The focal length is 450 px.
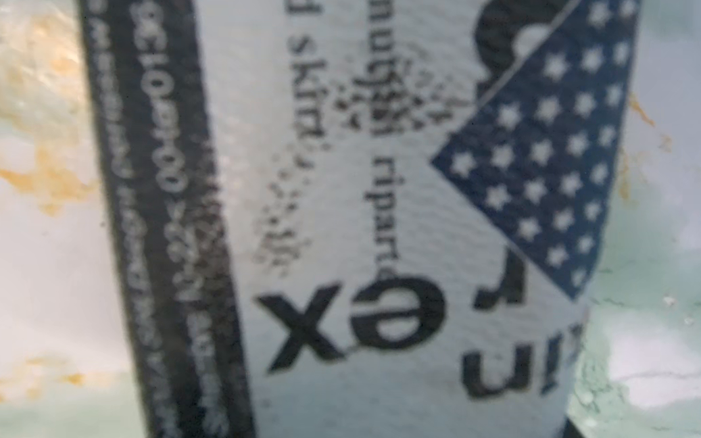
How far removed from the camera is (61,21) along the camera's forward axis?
6.7 cm

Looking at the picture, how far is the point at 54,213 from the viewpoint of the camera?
8.4 centimetres

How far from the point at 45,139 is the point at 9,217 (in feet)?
0.055

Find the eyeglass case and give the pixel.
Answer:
(354, 107)

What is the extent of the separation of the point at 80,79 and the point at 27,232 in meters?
0.031

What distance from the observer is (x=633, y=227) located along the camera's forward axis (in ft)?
0.370

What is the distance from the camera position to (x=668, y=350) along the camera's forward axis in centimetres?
14.3

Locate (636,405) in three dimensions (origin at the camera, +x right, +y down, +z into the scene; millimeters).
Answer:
(92, 54, 155)

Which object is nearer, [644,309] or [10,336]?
[10,336]

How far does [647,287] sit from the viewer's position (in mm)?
126

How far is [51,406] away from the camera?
0.357ft

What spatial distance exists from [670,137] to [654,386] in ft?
0.285

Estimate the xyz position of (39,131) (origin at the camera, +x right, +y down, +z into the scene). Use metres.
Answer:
(-0.052, -0.014, 0.076)

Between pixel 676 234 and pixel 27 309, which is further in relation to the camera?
pixel 676 234

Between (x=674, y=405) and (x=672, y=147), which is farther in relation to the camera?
(x=674, y=405)

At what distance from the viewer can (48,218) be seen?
0.278 feet

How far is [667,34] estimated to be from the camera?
0.283 ft

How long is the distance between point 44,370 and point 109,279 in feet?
0.087
